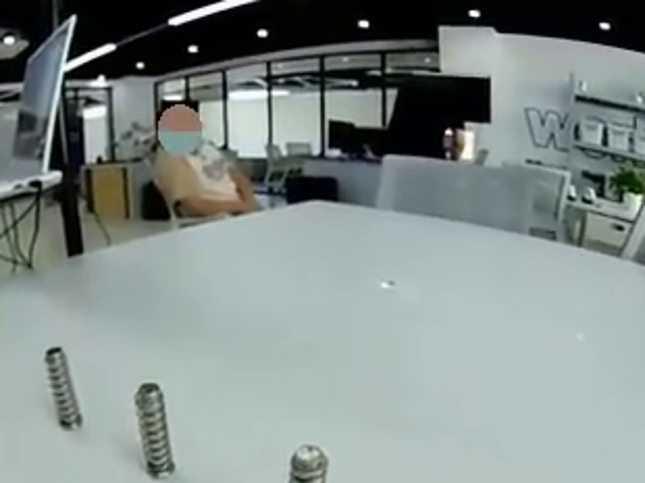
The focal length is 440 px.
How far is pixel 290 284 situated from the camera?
557 millimetres

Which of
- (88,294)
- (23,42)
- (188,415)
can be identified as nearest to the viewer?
(188,415)

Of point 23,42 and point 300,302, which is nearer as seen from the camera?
point 300,302

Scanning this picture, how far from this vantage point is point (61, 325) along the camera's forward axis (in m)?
0.396

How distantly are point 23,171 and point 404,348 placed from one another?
24.61 inches

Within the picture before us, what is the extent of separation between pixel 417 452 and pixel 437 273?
0.420 meters

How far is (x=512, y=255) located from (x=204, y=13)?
5.152 m

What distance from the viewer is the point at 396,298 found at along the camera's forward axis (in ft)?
1.726

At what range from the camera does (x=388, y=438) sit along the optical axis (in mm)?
261

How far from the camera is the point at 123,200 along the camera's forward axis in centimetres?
518.6

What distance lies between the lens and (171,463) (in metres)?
0.216

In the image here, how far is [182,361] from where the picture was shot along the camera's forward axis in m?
0.343

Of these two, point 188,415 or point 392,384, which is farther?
point 392,384

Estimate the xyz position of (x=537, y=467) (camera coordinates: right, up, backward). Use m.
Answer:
(0.148, -0.131, -0.233)

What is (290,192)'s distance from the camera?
529.2 centimetres

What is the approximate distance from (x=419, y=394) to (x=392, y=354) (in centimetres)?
6.5

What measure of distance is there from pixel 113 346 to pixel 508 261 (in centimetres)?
67.9

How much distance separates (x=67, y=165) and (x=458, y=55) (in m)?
5.388

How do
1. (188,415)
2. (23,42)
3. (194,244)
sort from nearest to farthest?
(188,415) → (194,244) → (23,42)

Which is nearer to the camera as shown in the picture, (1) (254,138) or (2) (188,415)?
(2) (188,415)

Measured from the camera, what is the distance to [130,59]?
5.521 m

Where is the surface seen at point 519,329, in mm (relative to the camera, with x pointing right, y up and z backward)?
(224, -86, -454)

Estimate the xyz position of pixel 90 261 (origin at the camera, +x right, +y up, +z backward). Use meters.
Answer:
(-0.377, -0.023, -0.652)
